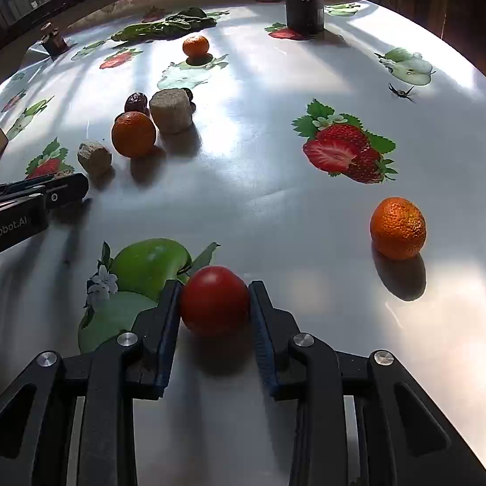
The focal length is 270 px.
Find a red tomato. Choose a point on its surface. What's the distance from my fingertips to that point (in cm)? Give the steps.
Where the fingertips would meet: pixel (213, 291), depth ≈ 12.9 cm
Red tomato: pixel (214, 299), depth ≈ 10.2 cm
Ahead = object depth − fingertip depth = 10.2 − 12.9 = -2.7 cm
Right of the fingertips ≈ 0.0 cm
Down from the fingertips ≈ -0.5 cm
Distance = √(ahead² + right² + down²) = √((-2.7)² + 0.0² + (-0.5)²) = 2.7 cm
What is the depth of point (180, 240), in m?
0.154
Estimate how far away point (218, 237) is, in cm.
15.0
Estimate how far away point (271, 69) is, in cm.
24.5
